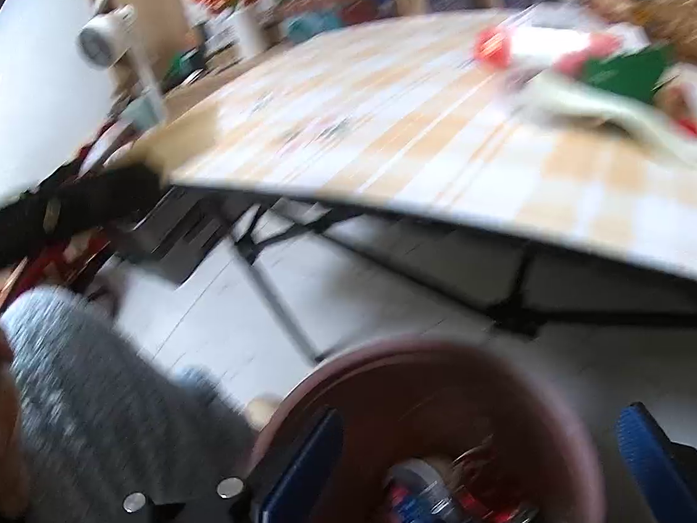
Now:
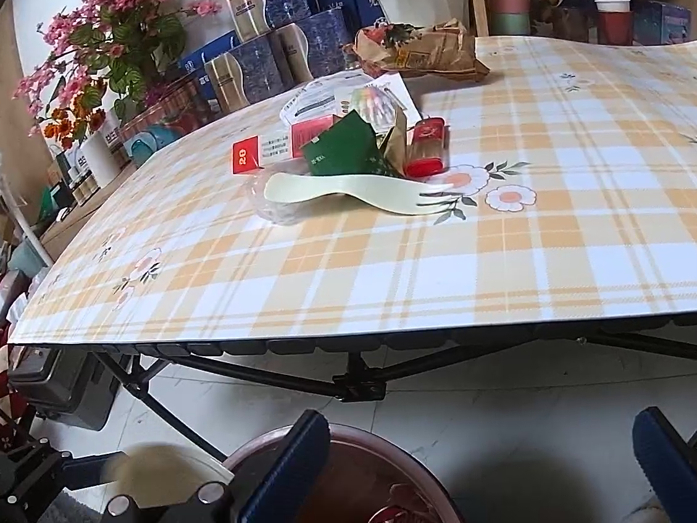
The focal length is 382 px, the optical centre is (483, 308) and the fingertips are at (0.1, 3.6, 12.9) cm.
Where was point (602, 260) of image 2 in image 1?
out of view
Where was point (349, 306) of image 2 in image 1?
[638, 233]
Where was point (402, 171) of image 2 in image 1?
[670, 122]
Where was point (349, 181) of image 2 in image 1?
[633, 110]
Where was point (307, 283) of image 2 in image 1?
[578, 195]
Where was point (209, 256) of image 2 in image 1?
[428, 132]
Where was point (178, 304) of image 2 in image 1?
[385, 166]
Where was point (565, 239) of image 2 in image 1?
out of view
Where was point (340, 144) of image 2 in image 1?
[637, 71]
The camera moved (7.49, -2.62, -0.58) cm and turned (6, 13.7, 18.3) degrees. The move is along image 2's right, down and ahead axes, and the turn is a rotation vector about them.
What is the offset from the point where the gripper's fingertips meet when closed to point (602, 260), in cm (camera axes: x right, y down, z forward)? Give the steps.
In image 1: out of view, so can't triangulate
Estimated depth ≈ 15.9 cm
Right of the camera ≈ 5.2 cm
Down from the camera ≈ -2.1 cm
Offset = (right, down, depth) - fingertips = (5.2, -2.1, 15.9) - (0.1, 3.6, 12.9) = (5.1, -5.7, 3.0) cm
If I closed now, would that point be between the fingertips? no
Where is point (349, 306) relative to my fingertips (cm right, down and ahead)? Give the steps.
In image 1: (638, 233)
Lens distortion: too large to triangulate
Estimated depth ≈ 15.8 cm
Right of the camera ≈ -5.8 cm
Down from the camera ≈ -0.1 cm
Offset = (right, down, depth) - fingertips = (-5.8, -0.1, 15.8) - (0.1, 3.6, 12.9) = (-5.9, -3.7, 2.9) cm
If I closed now, would that point be between the fingertips? no
